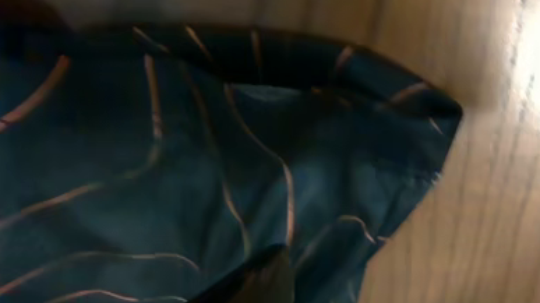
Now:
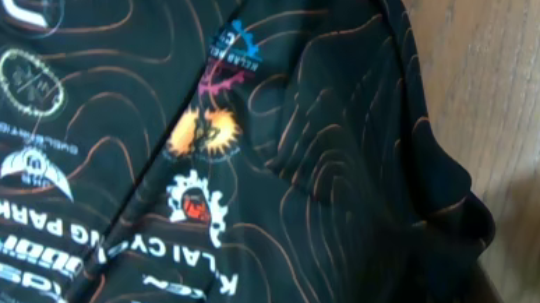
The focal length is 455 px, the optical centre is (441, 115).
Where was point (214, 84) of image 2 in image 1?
out of view
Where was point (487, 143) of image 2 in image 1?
[432, 277]
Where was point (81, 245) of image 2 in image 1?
out of view
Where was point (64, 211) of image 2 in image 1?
out of view
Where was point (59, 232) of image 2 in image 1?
out of view
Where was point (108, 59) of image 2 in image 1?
out of view
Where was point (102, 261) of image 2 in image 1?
out of view
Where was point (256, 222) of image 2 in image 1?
out of view
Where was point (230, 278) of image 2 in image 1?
out of view
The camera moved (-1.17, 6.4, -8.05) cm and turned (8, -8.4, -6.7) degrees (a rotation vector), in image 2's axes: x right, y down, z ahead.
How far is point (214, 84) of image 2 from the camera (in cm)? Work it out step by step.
Same point in image 1: out of view, so can't triangulate
Depth by eye ≈ 23.0 cm
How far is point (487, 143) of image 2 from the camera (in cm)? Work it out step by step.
Same point in image 1: (432, 277)
Lens distortion: small
Without the rotation = (432, 277) rotated by (-8, 8.4, 6.7) degrees = (476, 356)
Disparity in y = 356 − 143 = 213 px
Pixels from centre = 356 − 115 = 241 px
Depth = (focal length × move down − pixels from centre × move ahead) / disparity = (455 × 6.4 − 241 × (-8.05)) / 213 = (2912 − (-1940.05)) / 213 = 4852.05 / 213 = 22.8 cm
